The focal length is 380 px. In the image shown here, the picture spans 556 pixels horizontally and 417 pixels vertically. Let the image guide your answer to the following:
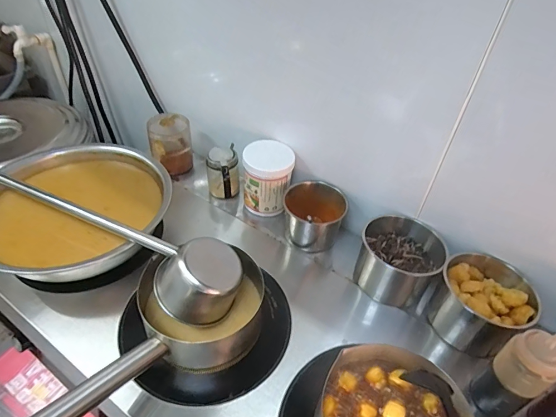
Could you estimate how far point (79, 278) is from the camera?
680 millimetres

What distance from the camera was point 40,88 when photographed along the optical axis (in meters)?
1.29

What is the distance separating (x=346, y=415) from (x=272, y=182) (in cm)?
47.0

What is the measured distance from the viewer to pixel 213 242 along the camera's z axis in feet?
2.09

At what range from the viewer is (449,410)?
40.5 centimetres

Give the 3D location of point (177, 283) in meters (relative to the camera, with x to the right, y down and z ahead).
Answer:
(-0.161, 0.121, 0.611)

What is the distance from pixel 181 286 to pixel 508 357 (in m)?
0.49

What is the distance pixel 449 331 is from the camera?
0.71 metres

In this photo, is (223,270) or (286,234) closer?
(223,270)

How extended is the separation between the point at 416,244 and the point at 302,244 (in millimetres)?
240

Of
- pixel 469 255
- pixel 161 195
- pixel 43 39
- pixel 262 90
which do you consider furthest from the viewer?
pixel 43 39

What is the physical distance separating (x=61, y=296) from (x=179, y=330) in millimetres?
266

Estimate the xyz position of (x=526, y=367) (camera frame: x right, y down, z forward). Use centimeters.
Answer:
(33.1, 21.2, 50.7)

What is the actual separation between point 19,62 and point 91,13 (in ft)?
0.89

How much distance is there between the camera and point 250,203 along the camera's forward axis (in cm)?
88.6

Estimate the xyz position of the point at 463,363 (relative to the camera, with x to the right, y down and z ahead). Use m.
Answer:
(0.345, 0.289, 0.706)

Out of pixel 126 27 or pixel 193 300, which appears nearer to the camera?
pixel 193 300

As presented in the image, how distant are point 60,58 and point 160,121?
1.925 feet

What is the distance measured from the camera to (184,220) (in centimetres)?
94.7

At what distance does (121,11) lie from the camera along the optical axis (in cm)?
101.2

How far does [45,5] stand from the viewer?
3.626 ft

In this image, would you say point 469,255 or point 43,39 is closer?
point 469,255

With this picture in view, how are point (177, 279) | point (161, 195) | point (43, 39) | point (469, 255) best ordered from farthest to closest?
point (43, 39)
point (161, 195)
point (469, 255)
point (177, 279)
